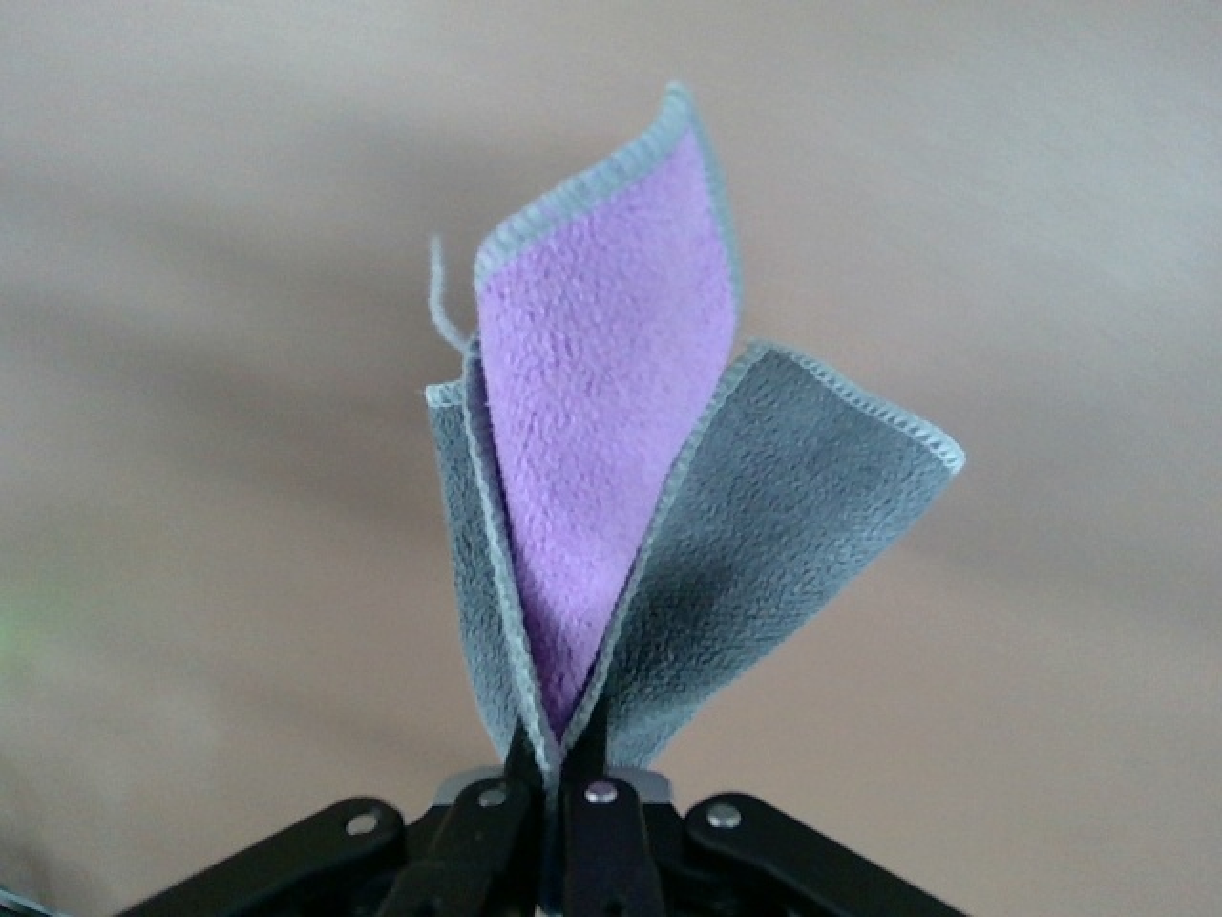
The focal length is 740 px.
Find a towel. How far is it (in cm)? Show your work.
Location: (659, 507)
Opposite edges: (475, 276), (774, 645)
Size in the image = √((774 - 475)² + (645 - 276)²) = 475 px
Real size ≈ 11.2 cm
Depth = focal length · real size / size in the image = 740 · 11.2 / 475 = 17.4 cm
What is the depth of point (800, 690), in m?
0.469
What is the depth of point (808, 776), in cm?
49.2
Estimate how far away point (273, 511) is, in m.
0.496
